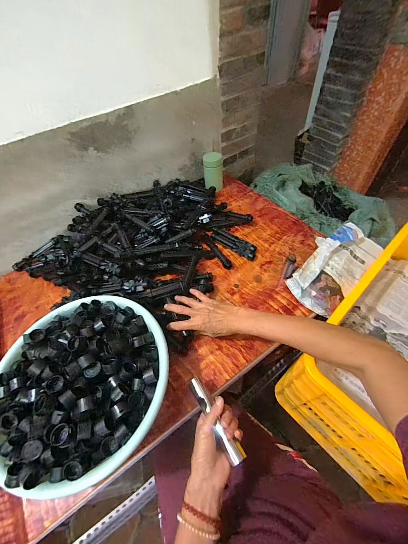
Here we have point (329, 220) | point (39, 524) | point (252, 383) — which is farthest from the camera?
point (252, 383)

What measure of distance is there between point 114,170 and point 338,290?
677 mm

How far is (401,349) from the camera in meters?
0.57

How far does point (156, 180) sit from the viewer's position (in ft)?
2.48

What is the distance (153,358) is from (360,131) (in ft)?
5.51

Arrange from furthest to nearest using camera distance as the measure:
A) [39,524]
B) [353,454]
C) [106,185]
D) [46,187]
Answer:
[106,185]
[46,187]
[353,454]
[39,524]

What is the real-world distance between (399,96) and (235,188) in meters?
1.11

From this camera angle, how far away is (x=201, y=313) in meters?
0.47

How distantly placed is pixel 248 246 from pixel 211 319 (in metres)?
0.27

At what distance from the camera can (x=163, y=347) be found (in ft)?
1.35

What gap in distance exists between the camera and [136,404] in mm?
364

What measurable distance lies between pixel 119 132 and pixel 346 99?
135.3 centimetres

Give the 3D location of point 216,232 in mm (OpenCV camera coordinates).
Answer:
(38, -118, 688)

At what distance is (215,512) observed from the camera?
0.31 meters

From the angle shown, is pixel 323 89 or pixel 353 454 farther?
pixel 323 89

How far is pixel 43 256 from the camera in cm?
66.8

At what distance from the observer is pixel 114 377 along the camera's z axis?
378mm

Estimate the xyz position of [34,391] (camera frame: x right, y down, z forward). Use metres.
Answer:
(-0.257, 0.181, 0.350)

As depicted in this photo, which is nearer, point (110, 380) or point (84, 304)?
point (110, 380)

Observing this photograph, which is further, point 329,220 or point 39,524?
point 329,220

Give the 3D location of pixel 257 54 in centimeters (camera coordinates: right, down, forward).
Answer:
(17.7, -72.4, 76.8)

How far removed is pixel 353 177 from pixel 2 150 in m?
1.79

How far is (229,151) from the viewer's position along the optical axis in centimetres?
95.2
